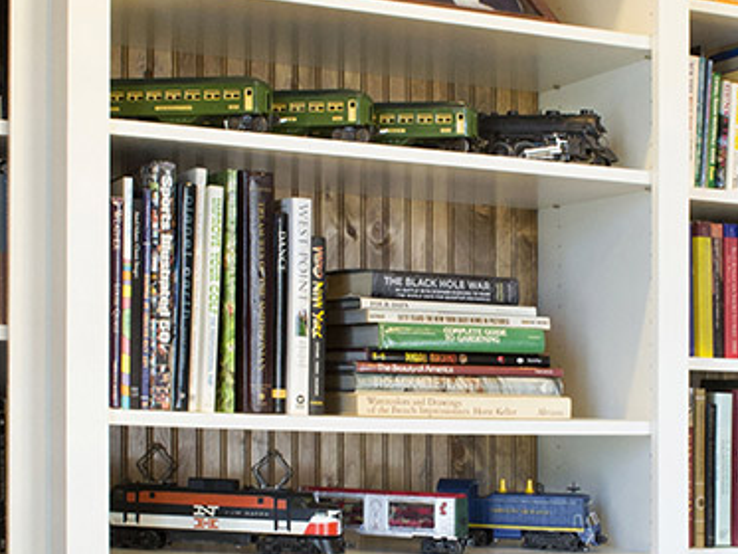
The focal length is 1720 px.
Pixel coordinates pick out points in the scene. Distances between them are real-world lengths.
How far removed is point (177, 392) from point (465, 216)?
0.70m

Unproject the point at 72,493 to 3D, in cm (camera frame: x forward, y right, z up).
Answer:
(212, -36, -26)

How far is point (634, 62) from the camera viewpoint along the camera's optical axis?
2.57 m

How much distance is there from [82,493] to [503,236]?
950mm

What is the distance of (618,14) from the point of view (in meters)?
2.61

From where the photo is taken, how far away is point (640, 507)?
99.2 inches

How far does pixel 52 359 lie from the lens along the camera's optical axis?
7.15 feet

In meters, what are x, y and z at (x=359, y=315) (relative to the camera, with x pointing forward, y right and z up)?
(2.43, -0.01, -0.05)

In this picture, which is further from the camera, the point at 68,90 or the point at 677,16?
the point at 677,16

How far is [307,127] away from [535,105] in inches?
23.0

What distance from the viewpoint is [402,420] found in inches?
92.4

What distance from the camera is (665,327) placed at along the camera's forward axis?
8.21 ft

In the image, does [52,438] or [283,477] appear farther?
[283,477]

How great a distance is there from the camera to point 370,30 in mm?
2429

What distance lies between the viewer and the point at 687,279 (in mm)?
2527

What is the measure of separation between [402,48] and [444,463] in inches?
26.5

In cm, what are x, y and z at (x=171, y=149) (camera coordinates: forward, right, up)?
(236, -27, 17)

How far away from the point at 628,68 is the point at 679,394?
0.50m

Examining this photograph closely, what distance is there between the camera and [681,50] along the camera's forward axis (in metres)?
2.54

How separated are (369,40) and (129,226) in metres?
0.48
